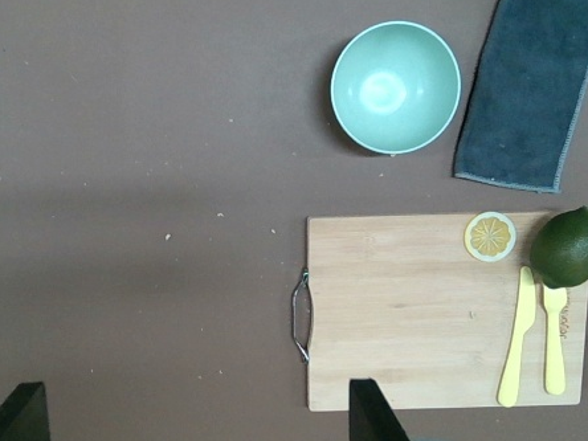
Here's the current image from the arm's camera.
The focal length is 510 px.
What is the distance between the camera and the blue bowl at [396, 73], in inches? 21.9 in.
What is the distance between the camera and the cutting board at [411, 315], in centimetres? 59.6 cm.
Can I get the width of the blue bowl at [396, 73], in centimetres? 13.1 cm.
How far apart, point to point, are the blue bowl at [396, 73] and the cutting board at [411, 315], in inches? 10.9 in.
